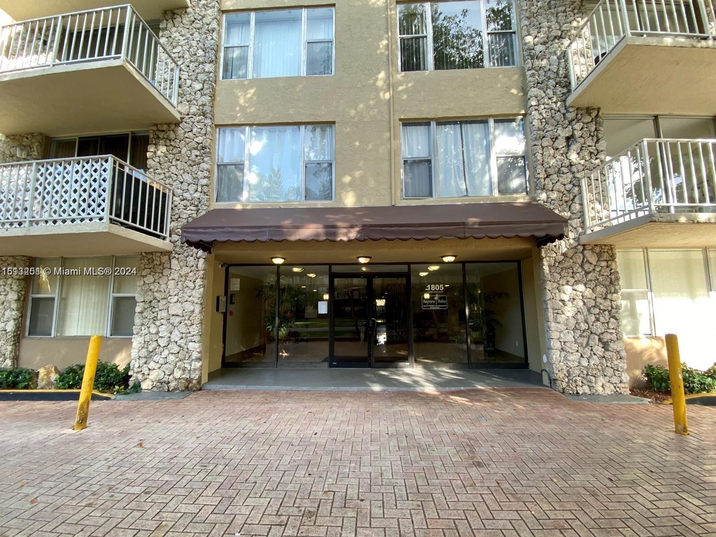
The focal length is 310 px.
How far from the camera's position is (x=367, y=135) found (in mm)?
7616

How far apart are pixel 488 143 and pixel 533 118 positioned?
1.04 meters

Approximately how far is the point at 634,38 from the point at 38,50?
12.4m

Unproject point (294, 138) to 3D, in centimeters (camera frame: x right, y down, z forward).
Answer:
(-158, -324, 790)

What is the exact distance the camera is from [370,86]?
776cm

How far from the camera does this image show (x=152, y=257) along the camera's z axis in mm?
7362

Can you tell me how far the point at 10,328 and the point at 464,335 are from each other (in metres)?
11.6

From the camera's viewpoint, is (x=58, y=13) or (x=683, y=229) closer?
(x=683, y=229)

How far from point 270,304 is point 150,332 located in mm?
2959

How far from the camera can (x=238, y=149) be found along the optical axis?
7949 millimetres

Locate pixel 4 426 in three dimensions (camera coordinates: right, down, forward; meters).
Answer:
(-5.73, 2.57, 5.13)

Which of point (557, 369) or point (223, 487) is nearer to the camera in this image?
point (223, 487)

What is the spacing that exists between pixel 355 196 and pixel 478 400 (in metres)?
5.09

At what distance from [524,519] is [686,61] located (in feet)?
27.2

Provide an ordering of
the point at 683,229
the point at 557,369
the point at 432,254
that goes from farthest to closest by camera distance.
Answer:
the point at 432,254 > the point at 557,369 > the point at 683,229

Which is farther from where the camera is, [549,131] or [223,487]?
[549,131]

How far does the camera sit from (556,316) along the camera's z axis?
21.8ft

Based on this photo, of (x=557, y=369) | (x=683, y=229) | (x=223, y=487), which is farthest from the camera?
(x=557, y=369)

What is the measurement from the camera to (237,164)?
790 centimetres

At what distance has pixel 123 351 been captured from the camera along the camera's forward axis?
7.62 meters

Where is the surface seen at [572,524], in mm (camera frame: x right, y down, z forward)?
(1901, 2269, 2745)

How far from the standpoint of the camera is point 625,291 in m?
7.07

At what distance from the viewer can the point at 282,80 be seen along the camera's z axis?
797 cm
